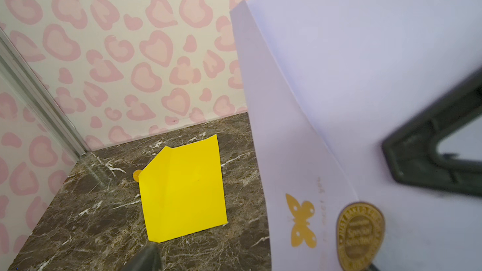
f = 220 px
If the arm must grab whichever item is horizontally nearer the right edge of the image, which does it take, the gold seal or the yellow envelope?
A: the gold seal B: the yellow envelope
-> A
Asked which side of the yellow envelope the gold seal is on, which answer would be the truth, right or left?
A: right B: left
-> A
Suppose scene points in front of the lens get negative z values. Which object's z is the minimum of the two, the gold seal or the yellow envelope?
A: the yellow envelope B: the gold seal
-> A
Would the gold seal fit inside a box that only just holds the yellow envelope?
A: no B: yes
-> B
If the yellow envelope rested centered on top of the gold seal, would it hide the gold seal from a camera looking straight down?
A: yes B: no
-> A
